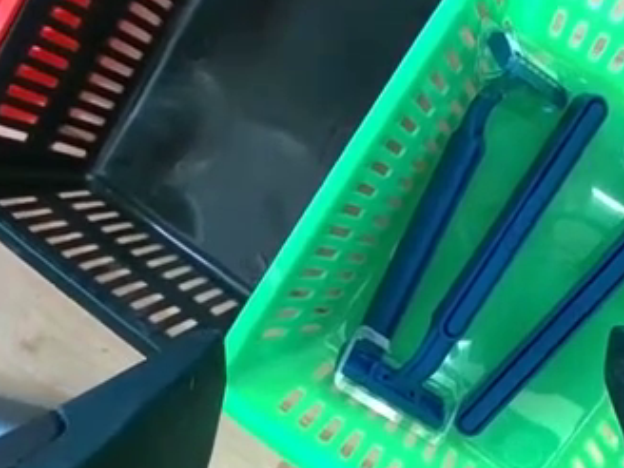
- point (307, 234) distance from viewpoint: 16.1 cm
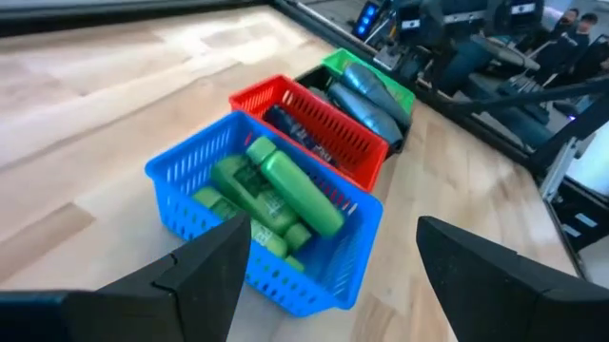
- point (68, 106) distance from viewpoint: 35.3 cm
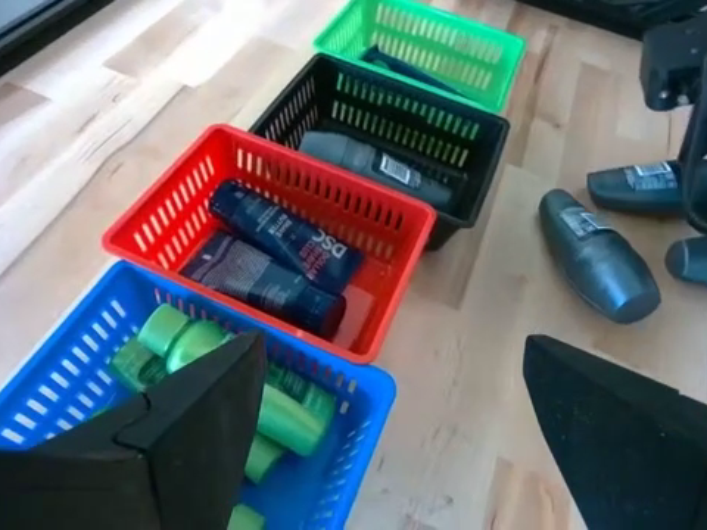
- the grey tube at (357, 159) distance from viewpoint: 35.6 cm
